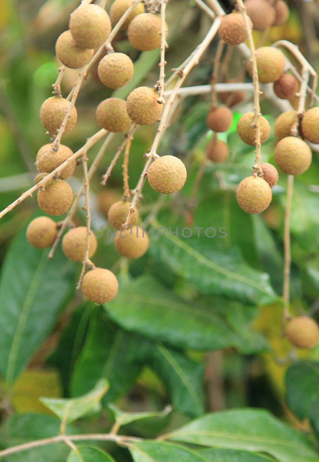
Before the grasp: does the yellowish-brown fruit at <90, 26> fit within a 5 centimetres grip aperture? yes
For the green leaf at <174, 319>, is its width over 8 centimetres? no
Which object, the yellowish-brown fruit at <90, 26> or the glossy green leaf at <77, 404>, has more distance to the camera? the glossy green leaf
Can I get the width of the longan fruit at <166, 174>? 2.2 centimetres
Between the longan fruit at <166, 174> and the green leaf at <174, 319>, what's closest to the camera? the longan fruit
